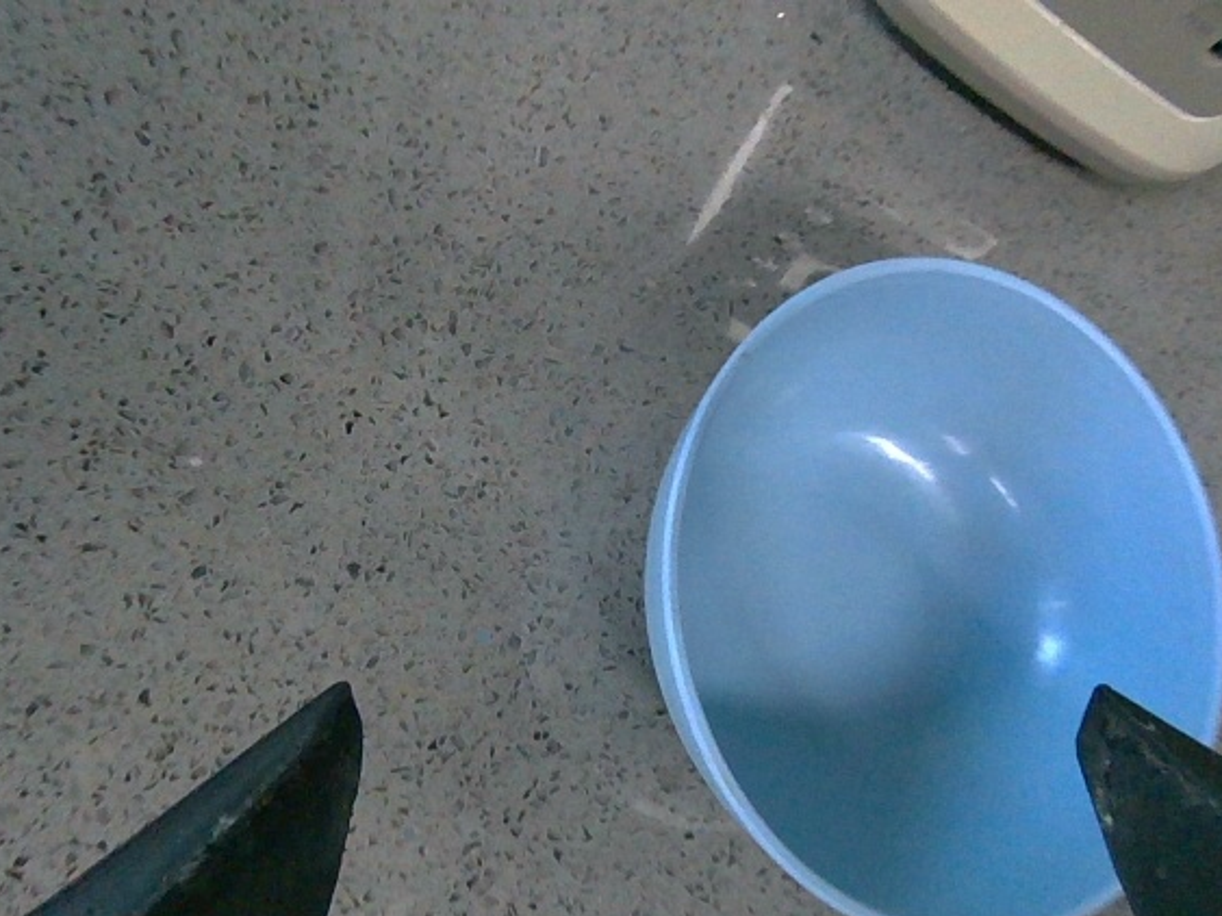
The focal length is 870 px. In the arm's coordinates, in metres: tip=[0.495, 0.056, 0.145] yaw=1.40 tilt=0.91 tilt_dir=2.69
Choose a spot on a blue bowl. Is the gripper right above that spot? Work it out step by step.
Blue bowl: pixel (934, 519)
Where the gripper would land: (515, 767)
Gap right in the picture ≈ 0.103 m
Gap up in the picture ≈ 0.067 m
Picture right, in the arm's axes = (cos(yaw), sin(yaw)) = (cos(1.40), sin(1.40)) = (0.170, 0.985)
Picture up, in the arm's axes = (-sin(yaw), cos(yaw)) = (-0.985, 0.170)
Move = gap right × picture right + gap up × picture up = 0.103 × (0.170, 0.985) + 0.067 × (-0.985, 0.170) = (-0.048, 0.113) m
Goal = tip + move = (0.495, 0.056) + (-0.048, 0.113) = (0.447, 0.169) m
Length of the move = √((-0.048)² + 0.113²) = 0.123 m
Lined up (within 0.02 m)? 0.123 ≥ 0.02, so no
